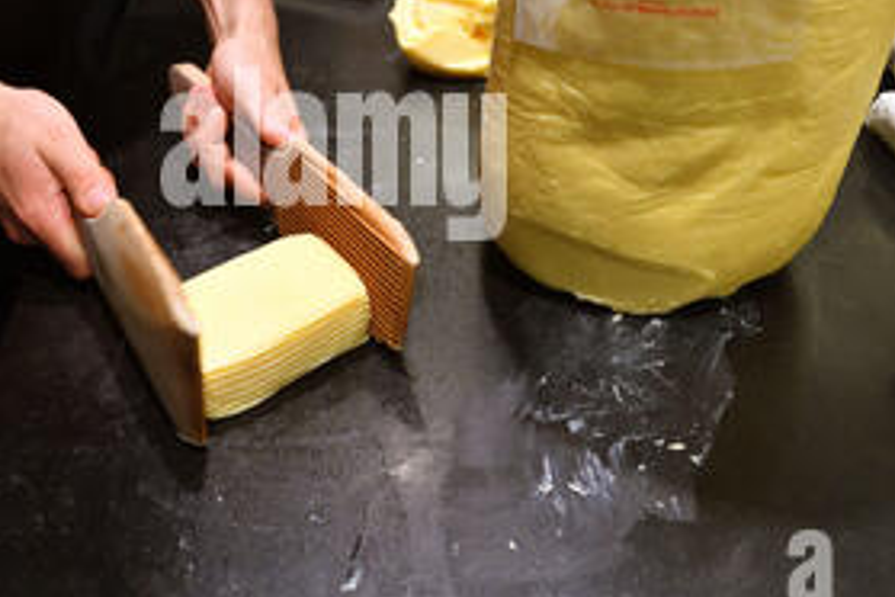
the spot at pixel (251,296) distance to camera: 68cm.
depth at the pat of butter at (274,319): 67cm.
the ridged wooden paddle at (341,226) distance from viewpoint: 71cm.
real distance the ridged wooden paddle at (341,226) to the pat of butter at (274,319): 8cm.
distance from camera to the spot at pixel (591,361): 70cm.
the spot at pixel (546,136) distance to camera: 67cm.
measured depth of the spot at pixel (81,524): 61cm.
